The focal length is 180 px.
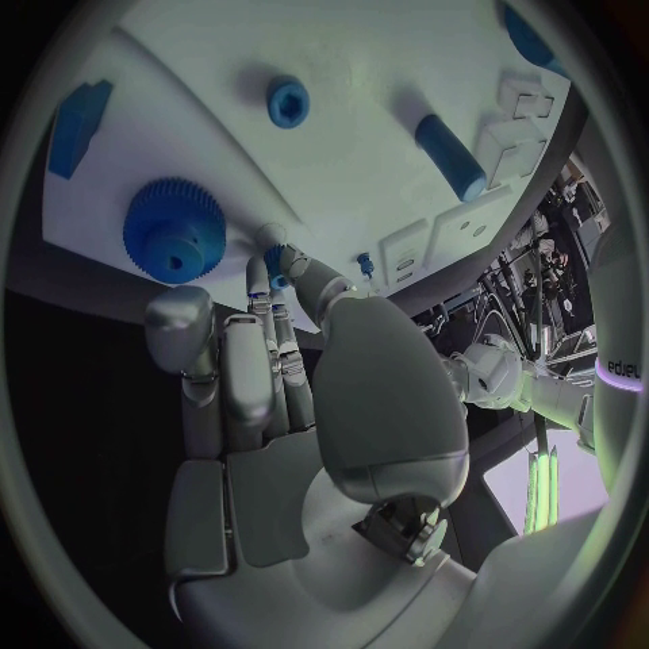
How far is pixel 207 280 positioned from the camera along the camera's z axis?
0.453 feet

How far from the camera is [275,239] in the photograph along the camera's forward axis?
0.124m

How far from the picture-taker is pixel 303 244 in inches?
5.66

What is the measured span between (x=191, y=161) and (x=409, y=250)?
20.5 centimetres

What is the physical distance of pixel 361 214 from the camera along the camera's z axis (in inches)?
4.97

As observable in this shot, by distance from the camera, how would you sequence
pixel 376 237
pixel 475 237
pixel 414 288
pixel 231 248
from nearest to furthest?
pixel 231 248, pixel 376 237, pixel 475 237, pixel 414 288

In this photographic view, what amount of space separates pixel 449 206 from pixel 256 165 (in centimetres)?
18.2

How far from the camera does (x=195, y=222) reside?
75mm

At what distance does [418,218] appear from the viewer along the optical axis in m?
0.151

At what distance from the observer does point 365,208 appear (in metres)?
0.121

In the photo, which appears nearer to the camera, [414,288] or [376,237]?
[376,237]

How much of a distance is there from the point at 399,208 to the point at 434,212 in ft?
0.177

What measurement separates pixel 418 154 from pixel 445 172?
29mm

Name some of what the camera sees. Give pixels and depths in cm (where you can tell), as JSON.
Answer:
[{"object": "blue cylinder", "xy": [448, 152], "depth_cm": 5.8}, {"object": "blue knob", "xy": [285, 102]}, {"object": "blue gear", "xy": [176, 230], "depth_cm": 6.9}, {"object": "blue block", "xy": [79, 125]}]

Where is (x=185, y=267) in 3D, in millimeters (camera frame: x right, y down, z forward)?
(-78, -27, 88)

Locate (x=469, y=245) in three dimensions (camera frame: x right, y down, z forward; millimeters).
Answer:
(239, -100, 222)

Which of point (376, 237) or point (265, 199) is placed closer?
point (265, 199)

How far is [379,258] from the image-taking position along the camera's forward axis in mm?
199
